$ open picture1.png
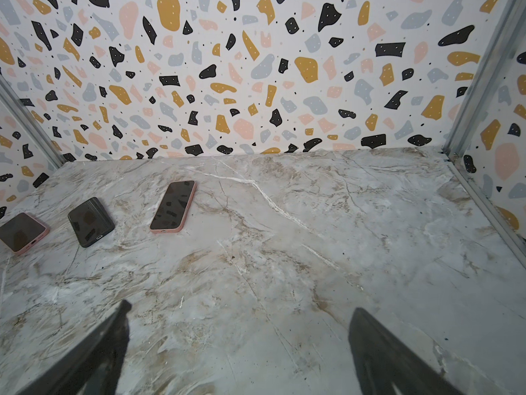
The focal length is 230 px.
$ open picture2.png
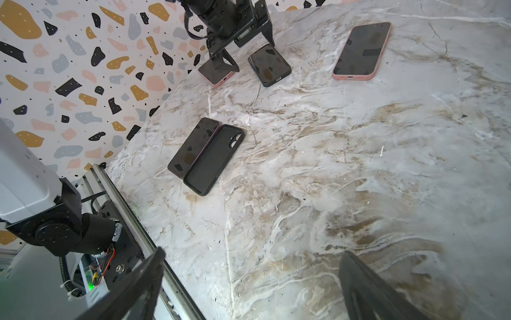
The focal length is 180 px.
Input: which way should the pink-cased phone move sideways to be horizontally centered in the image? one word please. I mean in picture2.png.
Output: Left
